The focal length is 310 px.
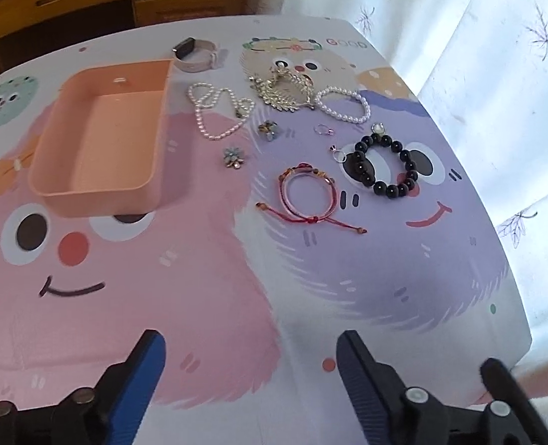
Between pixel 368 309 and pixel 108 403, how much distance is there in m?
0.251

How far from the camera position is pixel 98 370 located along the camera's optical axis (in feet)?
0.673

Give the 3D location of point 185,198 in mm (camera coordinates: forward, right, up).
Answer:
(288, -84, 24)

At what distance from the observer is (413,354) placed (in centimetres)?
26.4

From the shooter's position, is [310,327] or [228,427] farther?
[310,327]

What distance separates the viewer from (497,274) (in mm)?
329

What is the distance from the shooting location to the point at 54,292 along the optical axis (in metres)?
0.224

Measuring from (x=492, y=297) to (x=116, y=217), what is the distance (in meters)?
0.440

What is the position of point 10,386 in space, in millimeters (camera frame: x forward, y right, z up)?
(175, -242, -145)

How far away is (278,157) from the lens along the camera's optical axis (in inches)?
12.94

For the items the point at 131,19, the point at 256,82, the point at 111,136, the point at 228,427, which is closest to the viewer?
the point at 228,427

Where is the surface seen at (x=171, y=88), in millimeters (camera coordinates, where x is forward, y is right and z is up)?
(351, -125, 172)

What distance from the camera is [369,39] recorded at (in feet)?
1.634

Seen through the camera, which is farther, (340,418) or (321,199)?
(321,199)

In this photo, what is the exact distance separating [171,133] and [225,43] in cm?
20.4

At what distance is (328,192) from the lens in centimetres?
32.1

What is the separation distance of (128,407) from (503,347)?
1.349 ft

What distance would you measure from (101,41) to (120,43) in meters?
0.042

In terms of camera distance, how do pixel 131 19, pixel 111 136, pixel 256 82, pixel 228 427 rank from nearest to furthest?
pixel 228 427 → pixel 111 136 → pixel 256 82 → pixel 131 19

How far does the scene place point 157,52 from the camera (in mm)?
382

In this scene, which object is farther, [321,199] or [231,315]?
[321,199]

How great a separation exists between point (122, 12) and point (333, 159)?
84.7 centimetres

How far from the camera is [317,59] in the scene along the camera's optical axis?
0.431 m
